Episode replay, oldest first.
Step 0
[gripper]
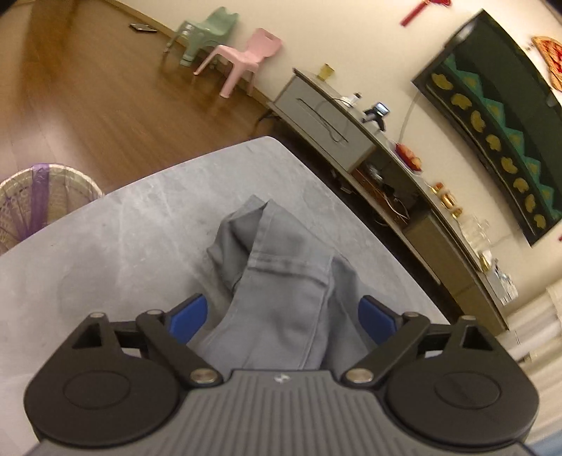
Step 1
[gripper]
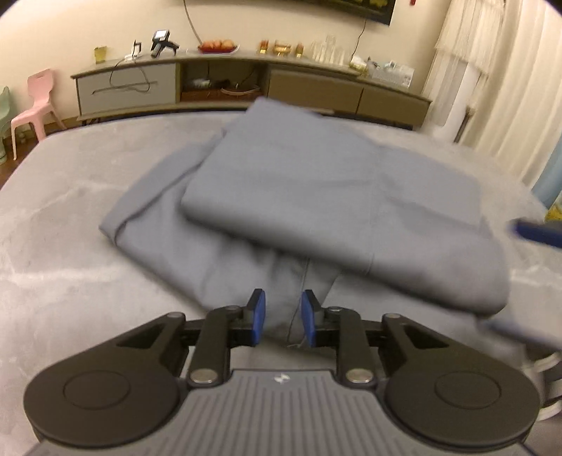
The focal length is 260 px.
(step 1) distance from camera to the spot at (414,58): 1.44 m.
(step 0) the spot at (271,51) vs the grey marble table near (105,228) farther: The spot at (271,51).
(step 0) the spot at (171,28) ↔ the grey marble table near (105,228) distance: 2.47 m.
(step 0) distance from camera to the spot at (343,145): 1.31 m.
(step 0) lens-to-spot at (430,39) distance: 1.03 m.
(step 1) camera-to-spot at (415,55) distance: 1.42 m.
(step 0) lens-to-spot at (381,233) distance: 1.54 m.
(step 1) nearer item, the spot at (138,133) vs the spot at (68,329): The spot at (68,329).
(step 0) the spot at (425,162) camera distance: 1.43 m.
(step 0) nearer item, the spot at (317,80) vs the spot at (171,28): The spot at (317,80).
